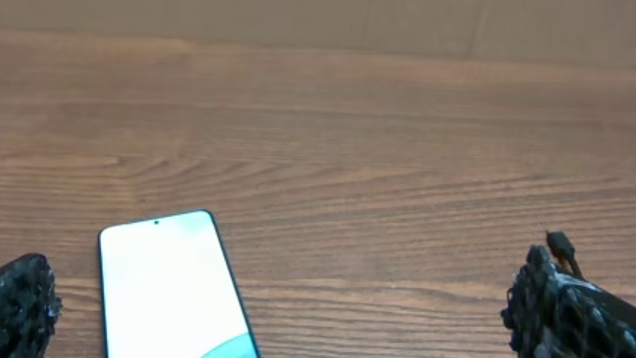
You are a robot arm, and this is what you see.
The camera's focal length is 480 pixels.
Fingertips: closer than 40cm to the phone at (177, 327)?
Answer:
Yes
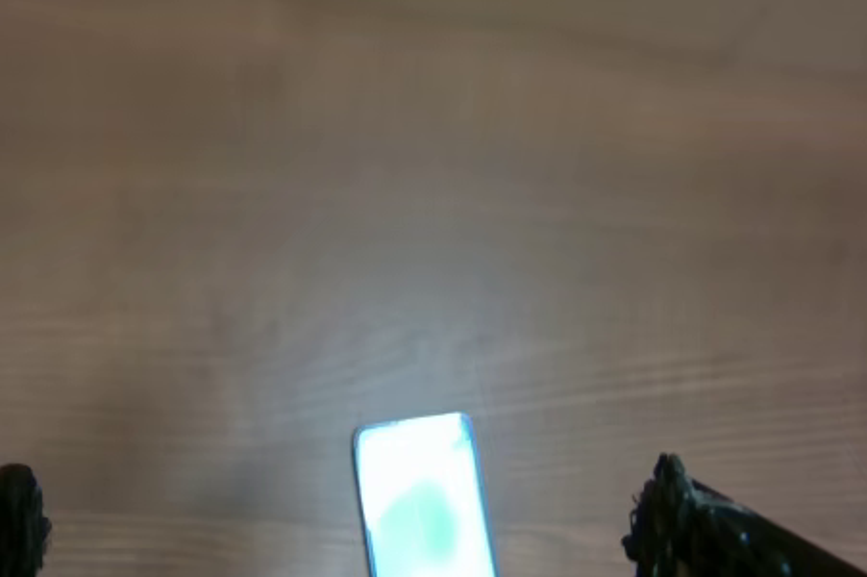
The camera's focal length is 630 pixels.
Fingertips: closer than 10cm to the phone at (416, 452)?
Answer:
No
